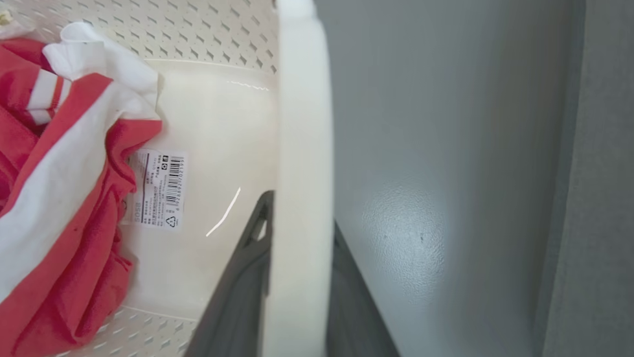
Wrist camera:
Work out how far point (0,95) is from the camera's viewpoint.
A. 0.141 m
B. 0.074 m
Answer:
A. 0.141 m
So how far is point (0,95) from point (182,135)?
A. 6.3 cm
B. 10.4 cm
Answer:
B. 10.4 cm
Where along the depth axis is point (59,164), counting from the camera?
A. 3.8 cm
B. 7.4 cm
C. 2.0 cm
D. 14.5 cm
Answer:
D. 14.5 cm
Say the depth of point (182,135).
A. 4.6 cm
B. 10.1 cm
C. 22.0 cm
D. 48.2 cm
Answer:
C. 22.0 cm
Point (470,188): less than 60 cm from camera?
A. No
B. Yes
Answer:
B. Yes
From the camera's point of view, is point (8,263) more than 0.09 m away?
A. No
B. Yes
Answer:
B. Yes
